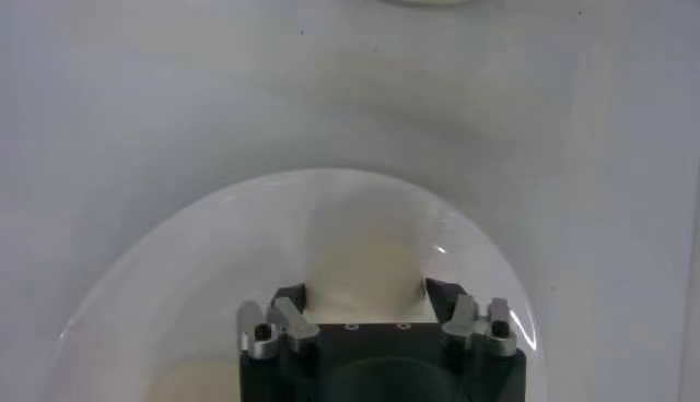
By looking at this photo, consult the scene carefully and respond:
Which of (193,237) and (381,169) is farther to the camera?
(381,169)

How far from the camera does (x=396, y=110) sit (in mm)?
250

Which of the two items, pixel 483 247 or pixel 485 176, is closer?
pixel 483 247

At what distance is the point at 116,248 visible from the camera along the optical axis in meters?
0.207

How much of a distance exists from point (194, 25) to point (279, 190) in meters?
0.115

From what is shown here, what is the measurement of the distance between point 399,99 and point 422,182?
60 mm

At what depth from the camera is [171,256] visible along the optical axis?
0.648ft

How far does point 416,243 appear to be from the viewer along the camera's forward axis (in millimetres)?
237

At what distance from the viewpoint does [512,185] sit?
10.75 inches

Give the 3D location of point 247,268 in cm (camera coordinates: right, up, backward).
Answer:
(-6.3, -3.7, -21.8)

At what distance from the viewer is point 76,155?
7.96 inches

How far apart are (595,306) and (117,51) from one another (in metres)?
0.388

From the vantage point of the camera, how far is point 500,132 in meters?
0.270

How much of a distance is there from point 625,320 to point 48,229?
16.58 inches

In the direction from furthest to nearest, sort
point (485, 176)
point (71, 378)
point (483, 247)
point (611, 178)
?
point (611, 178) → point (485, 176) → point (483, 247) → point (71, 378)

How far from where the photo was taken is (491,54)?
26.8 cm

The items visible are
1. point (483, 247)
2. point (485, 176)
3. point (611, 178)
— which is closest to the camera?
point (483, 247)

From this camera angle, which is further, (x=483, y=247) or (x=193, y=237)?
(x=483, y=247)

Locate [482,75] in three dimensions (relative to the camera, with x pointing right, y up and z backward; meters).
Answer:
(0.097, 0.098, -0.267)

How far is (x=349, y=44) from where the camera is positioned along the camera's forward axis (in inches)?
9.51

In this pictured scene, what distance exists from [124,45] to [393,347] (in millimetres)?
223

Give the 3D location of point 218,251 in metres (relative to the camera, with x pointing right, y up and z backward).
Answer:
(-0.078, -0.026, -0.209)

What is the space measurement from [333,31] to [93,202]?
0.181m
